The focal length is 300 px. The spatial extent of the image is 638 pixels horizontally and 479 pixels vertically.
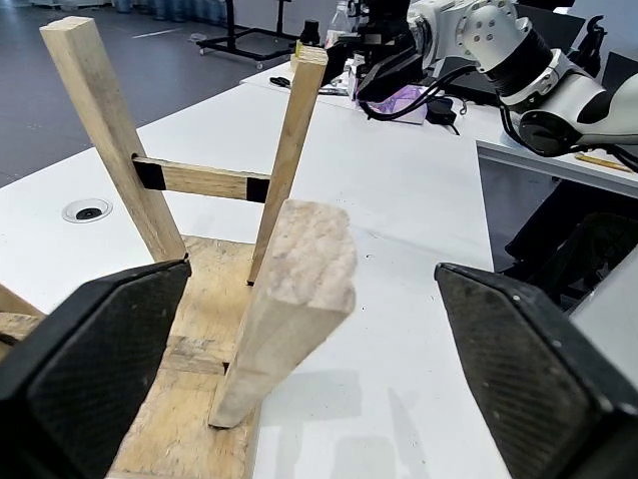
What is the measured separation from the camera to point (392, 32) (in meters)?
0.313

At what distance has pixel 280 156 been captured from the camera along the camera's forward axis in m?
0.189

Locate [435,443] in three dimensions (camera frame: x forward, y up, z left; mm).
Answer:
(255, -178, -101)

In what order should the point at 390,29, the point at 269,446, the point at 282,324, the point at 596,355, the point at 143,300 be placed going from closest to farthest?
1. the point at 596,355
2. the point at 143,300
3. the point at 282,324
4. the point at 269,446
5. the point at 390,29

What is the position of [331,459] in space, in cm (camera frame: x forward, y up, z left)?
(23.6, -17.7, -1.0)

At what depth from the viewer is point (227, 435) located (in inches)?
8.49

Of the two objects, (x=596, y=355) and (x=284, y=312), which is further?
(x=284, y=312)

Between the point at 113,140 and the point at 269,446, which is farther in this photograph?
the point at 269,446

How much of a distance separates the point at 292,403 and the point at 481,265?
0.336 meters

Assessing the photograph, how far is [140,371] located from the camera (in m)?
0.072

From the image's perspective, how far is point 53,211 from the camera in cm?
41.3

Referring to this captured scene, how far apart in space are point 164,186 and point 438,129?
2.826 ft

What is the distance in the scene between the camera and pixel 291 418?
255mm

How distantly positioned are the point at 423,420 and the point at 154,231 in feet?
0.936

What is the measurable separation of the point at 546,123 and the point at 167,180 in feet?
1.260

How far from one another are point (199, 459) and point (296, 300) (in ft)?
0.626

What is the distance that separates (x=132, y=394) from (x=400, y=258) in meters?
0.396

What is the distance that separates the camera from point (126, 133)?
19.0 centimetres

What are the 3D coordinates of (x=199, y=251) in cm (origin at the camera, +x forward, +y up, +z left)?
(35.4, -1.4, 13.9)

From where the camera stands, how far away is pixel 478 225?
0.525 metres

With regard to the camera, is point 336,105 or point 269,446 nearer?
point 269,446

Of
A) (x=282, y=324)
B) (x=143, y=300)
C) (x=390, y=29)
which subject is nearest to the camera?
(x=143, y=300)

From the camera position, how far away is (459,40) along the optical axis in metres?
0.342
